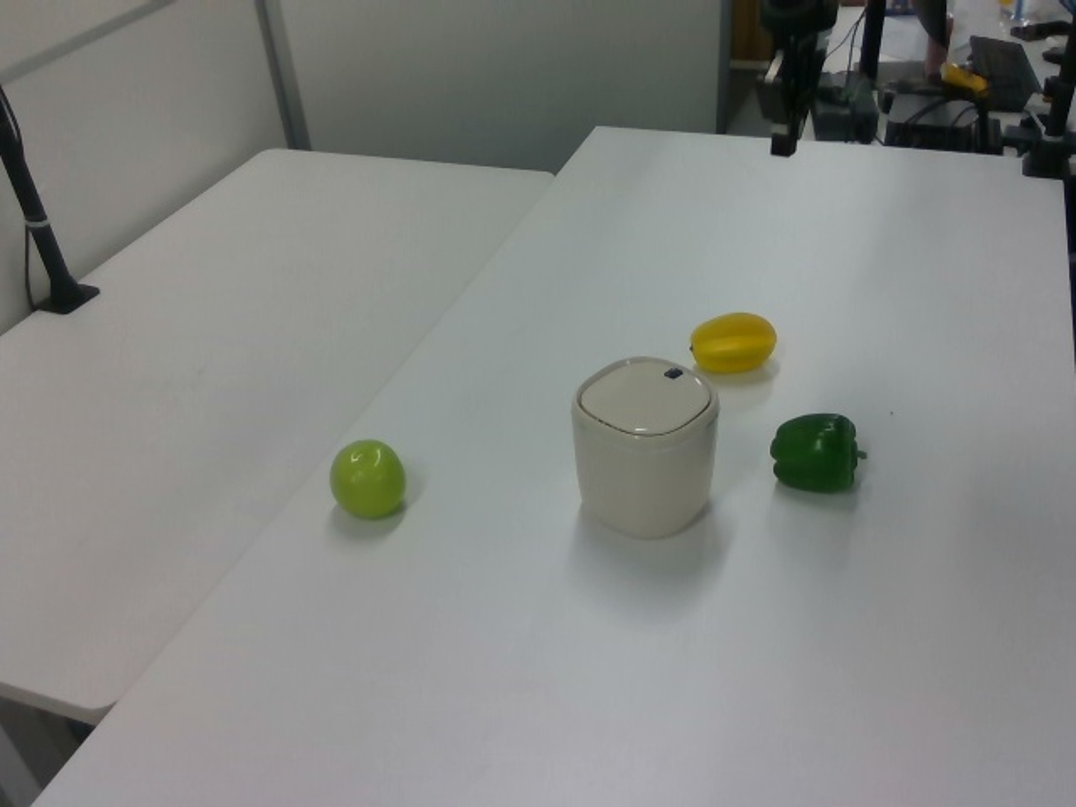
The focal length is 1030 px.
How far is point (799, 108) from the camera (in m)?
1.034
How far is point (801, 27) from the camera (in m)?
0.956
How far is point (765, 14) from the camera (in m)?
0.969
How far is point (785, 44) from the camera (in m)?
0.966
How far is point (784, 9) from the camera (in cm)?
95.1
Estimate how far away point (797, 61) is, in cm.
98.8
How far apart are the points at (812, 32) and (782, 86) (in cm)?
5.5
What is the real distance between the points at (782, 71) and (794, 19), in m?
0.052
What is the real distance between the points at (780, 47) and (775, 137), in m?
0.096
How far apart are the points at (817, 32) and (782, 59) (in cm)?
3.9
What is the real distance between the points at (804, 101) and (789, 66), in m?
0.067
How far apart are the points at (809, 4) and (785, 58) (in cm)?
5.1
